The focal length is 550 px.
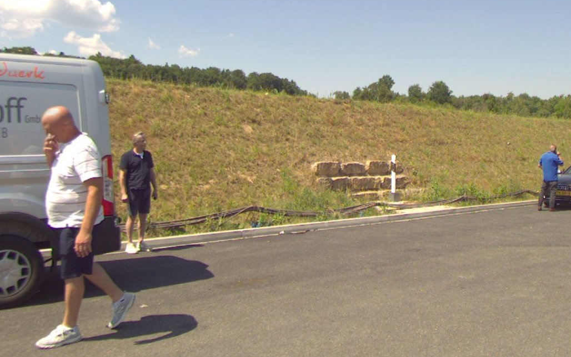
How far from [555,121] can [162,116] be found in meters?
21.6

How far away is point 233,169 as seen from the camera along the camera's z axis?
13539 mm

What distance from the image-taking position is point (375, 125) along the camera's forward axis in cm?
1900

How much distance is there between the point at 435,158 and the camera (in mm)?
18570

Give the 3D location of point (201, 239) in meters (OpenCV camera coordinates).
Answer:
(-1.46, 1.03, 9.95)

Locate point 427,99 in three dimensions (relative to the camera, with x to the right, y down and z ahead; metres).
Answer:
(5.97, -3.18, 22.58)

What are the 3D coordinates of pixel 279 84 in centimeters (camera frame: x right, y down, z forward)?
(-18, -299, 1806)

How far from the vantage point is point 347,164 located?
16.0m

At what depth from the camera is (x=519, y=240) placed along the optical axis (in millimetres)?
9499

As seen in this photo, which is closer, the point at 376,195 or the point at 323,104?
the point at 376,195

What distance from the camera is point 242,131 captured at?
15.2 meters

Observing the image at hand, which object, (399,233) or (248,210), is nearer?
(399,233)

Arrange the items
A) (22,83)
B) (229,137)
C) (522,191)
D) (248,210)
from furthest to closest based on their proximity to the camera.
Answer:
(522,191) → (229,137) → (248,210) → (22,83)

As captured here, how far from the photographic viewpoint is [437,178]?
55.5 ft

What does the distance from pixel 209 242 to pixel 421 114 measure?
14158 mm

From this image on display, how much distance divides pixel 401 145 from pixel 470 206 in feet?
13.7

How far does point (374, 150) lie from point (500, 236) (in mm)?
7696

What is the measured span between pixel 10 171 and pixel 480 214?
35.1ft

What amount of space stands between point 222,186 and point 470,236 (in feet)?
18.5

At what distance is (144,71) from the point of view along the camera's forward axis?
15308mm

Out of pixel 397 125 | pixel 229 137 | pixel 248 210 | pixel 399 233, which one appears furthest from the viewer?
pixel 397 125

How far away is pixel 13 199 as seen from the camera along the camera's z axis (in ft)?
18.3
